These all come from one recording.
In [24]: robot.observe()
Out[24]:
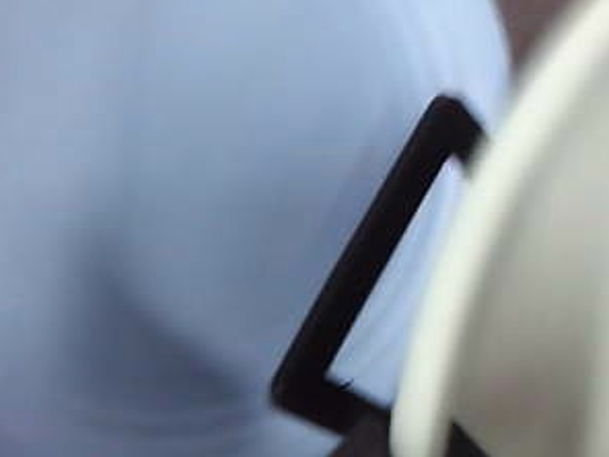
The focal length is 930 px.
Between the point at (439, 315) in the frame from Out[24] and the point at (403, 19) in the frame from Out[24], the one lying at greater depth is the point at (403, 19) in the frame from Out[24].
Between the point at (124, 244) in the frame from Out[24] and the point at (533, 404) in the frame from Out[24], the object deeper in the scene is the point at (124, 244) in the frame from Out[24].
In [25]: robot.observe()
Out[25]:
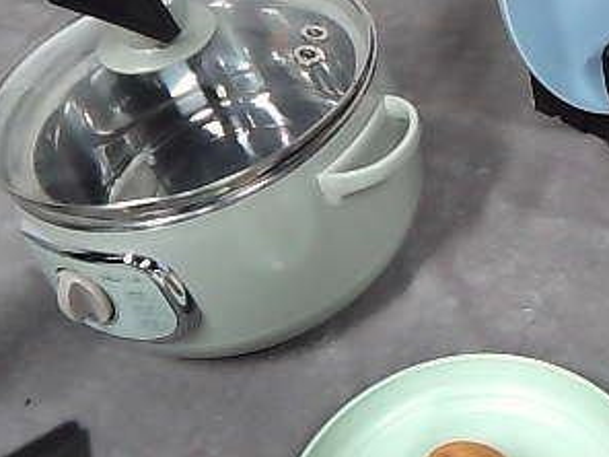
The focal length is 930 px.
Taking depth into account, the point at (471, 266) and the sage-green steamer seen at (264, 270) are 14.6 centimetres apart.
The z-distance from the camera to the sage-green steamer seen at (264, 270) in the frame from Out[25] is 51.7 centimetres.
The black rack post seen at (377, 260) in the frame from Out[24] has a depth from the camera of 27.5 centimetres.
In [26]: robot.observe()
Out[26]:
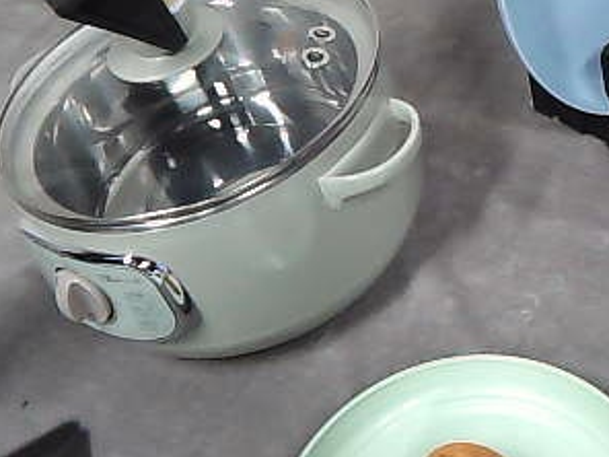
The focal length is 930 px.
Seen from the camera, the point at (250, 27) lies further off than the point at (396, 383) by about 11.0 centimetres.
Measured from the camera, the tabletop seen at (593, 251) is 56.5 centimetres away.
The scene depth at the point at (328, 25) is 59.1 centimetres.
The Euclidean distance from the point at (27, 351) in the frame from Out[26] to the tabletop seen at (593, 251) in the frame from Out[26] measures 38.4 centimetres.
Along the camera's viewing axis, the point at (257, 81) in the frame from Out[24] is 28.8 centimetres out.
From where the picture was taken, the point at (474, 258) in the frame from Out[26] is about 59.1 centimetres away.
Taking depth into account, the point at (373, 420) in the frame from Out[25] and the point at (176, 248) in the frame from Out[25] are 14.3 centimetres apart.
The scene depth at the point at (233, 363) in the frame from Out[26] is 59.2 centimetres.
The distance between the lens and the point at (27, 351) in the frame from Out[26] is 65.8 centimetres.
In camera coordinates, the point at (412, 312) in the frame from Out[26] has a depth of 57.7 centimetres.
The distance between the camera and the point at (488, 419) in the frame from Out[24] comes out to 13.1 centimetres.
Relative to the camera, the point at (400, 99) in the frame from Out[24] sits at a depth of 30.2 centimetres.
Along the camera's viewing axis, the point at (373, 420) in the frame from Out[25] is 51.3 centimetres out.
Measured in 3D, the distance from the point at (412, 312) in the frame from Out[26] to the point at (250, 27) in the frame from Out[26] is 21.8 centimetres.
